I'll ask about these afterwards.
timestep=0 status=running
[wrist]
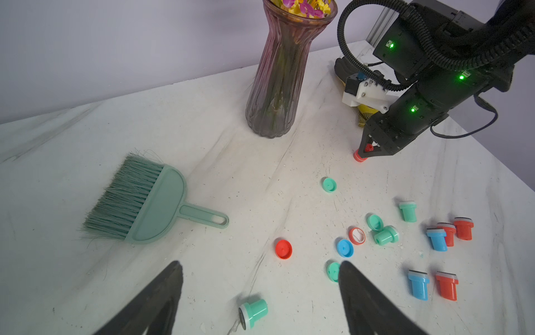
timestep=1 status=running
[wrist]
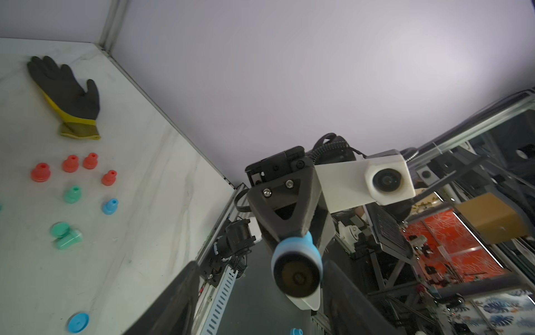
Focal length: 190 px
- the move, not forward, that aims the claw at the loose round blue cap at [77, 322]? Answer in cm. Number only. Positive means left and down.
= [32, 29]
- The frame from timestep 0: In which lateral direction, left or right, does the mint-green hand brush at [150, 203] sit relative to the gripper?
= left
